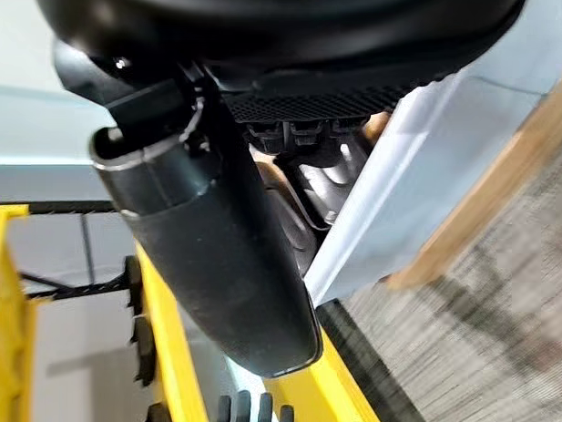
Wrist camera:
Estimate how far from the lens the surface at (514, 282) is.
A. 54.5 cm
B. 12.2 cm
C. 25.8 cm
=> A. 54.5 cm
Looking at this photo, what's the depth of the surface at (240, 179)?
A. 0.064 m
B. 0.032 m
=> A. 0.064 m
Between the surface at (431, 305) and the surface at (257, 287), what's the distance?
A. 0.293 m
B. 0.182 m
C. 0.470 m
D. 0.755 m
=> D. 0.755 m
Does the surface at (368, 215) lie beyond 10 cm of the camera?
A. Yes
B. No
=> A. Yes
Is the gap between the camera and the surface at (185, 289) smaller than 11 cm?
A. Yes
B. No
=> A. Yes
